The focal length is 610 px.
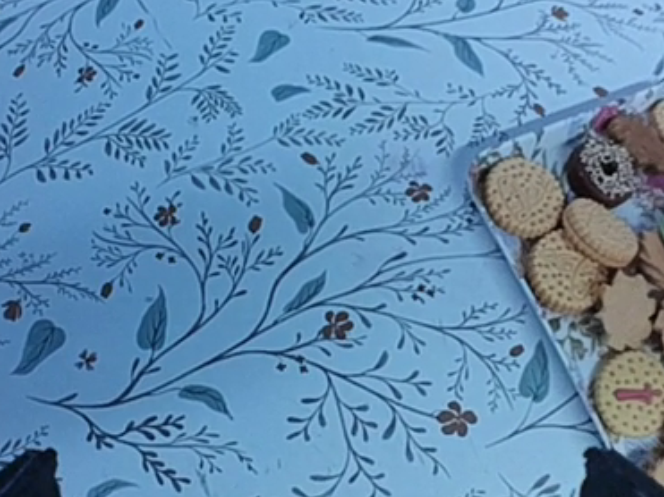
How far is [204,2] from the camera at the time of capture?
378 mm

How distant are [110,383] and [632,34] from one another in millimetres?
430

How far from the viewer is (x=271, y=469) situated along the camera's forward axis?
0.271 meters

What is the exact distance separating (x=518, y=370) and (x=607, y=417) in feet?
0.179

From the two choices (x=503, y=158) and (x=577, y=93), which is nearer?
(x=503, y=158)

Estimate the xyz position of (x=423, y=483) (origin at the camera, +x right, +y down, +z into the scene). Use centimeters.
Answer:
(4.3, 11.2, 27.5)

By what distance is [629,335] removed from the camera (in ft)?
0.977

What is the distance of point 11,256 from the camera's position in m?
0.295

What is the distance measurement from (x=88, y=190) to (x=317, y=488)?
7.71 inches

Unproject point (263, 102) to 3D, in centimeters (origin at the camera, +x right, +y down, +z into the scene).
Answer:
(-4.0, -8.5, 34.9)

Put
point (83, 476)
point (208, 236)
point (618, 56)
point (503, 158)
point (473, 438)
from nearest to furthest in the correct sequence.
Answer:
1. point (83, 476)
2. point (473, 438)
3. point (208, 236)
4. point (503, 158)
5. point (618, 56)

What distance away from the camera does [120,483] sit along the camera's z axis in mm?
259

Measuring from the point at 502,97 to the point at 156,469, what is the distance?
294mm

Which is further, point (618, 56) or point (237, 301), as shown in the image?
point (618, 56)

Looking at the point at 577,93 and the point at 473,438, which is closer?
the point at 473,438

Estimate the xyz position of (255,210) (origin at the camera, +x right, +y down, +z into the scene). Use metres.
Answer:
(-0.041, -0.020, 0.322)

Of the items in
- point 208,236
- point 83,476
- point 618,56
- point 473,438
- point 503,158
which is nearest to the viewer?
point 83,476

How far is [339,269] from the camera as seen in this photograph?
0.314 m

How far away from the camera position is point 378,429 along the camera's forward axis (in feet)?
0.929

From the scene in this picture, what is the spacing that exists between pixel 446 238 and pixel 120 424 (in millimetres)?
192

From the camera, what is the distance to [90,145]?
0.326 meters

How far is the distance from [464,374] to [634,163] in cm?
17.5

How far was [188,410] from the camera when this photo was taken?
0.277m
